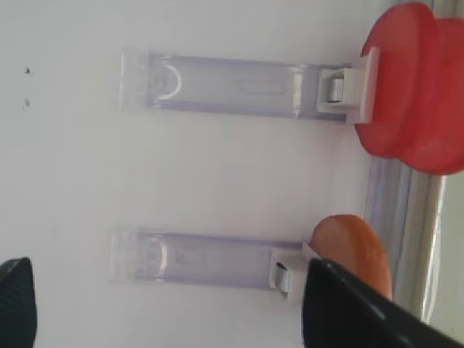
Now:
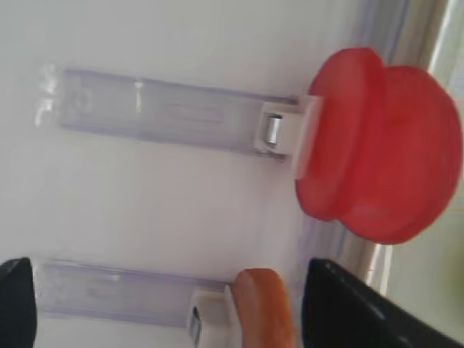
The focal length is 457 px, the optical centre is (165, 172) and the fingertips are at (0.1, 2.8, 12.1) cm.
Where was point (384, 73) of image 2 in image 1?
[434, 21]
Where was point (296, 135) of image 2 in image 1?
[359, 86]
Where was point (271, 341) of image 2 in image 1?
[365, 259]
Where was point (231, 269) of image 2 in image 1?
[306, 226]
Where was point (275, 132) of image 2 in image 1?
[337, 91]
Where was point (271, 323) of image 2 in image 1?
[362, 246]
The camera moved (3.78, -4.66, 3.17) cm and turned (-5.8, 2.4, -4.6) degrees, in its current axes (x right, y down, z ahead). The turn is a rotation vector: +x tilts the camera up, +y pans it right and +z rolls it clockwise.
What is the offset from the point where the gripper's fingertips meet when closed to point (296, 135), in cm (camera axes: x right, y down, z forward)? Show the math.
Match in image 1: (359, 86)
Lens distortion: small
With the camera's turn undone = (359, 86) rotated by (5.8, -2.4, 4.6) degrees = (349, 54)
Disparity in y = 54 − 135 = -81 px
Pixels from centre = 54 − 172 = -118 px
Depth = (focal length × move down − pixels from centre × move ahead) ÷ disparity = (457 × (-4.66) − (-118) × 3.17) ÷ (-81) = (-2129.62 − (-374.06)) ÷ (-81) = -1755.56 ÷ (-81) = 21.7 cm
Right of the camera = (x − centre x) × depth ÷ focal length = (296 − 165) × 21.7 ÷ 457 = 6.2 cm
Down from the camera = (y − centre y) × depth ÷ focal length = (135 − 172) × 21.7 ÷ 457 = -1.8 cm
Offset = (right, down, depth) − fingertips = (6.2, -1.8, 21.7) − (0.1, 2.8, 12.1) = (6.1, -4.6, 9.6) cm
Would the fingertips close on that exact spot? no
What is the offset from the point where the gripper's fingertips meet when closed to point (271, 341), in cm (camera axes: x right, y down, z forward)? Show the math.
Match in image 1: (365, 259)
Lens distortion: small
With the camera's turn undone = (365, 259) rotated by (5.8, -2.4, 4.6) degrees = (334, 225)
Disparity in y = 225 − 341 = -116 px
Pixels from centre = 225 − 172 = 53 px
Depth = (focal length × move down − pixels from centre × move ahead) ÷ disparity = (457 × (-4.66) − 53 × 3.17) ÷ (-116) = (-2129.62 − 168.01) ÷ (-116) = -2297.63 ÷ (-116) = 19.8 cm
Right of the camera = (x − centre x) × depth ÷ focal length = (271 − 165) × 19.8 ÷ 457 = 4.6 cm
Down from the camera = (y − centre y) × depth ÷ focal length = (341 − 172) × 19.8 ÷ 457 = 7.3 cm
Offset = (right, down, depth) − fingertips = (4.6, 7.3, 19.8) − (0.1, 2.8, 12.1) = (4.5, 4.5, 7.7) cm
Would the fingertips close on that exact spot? no
